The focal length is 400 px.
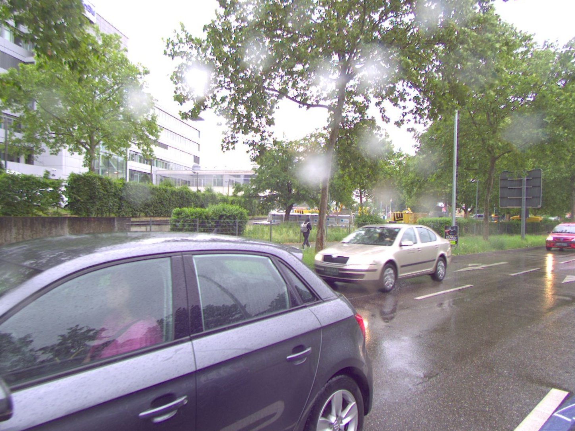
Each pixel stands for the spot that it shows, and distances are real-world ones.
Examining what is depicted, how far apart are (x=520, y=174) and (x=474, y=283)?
22.3 metres

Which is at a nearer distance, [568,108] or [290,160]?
[568,108]

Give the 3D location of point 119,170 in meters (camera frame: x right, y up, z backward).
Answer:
(-27.99, 7.27, -63.46)

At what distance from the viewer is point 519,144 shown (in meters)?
27.4

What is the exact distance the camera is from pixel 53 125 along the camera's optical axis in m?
26.7

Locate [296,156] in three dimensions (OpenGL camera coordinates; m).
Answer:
(0.82, 5.54, -38.79)

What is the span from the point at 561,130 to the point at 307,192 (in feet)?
55.1

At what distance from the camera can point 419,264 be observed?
382 inches

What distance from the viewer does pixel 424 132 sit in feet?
82.0

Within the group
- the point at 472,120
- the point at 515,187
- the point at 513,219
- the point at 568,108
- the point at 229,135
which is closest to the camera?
the point at 229,135

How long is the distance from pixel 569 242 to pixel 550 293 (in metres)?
18.0

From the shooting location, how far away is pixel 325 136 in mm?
17162

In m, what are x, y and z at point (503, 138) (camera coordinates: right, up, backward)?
(11.33, 3.90, -22.15)

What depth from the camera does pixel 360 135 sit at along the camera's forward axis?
56.0ft

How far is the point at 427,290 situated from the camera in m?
8.92

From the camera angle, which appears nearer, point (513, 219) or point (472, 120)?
point (472, 120)

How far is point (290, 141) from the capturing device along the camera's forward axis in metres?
33.7

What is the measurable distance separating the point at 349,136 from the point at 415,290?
806cm

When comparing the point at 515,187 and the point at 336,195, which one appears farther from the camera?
the point at 336,195

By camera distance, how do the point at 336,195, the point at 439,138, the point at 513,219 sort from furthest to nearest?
the point at 513,219, the point at 336,195, the point at 439,138

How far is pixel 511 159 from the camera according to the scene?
95.2ft

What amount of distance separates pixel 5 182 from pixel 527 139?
25.5 m

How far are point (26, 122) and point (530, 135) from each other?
33.7m
